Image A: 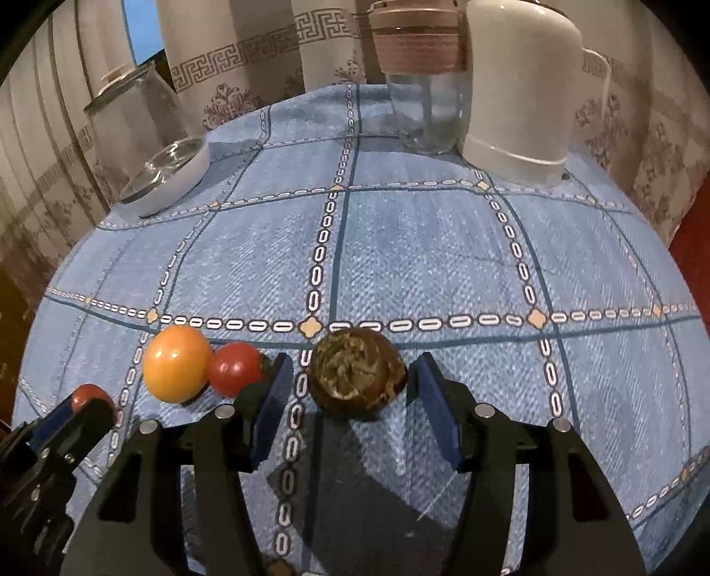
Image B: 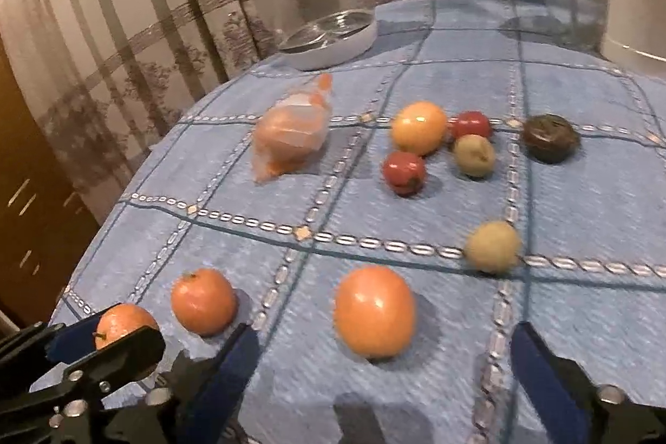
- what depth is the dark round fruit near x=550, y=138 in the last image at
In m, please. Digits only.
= 0.20
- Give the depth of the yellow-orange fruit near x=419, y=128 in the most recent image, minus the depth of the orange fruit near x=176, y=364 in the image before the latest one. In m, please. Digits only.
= 0.11
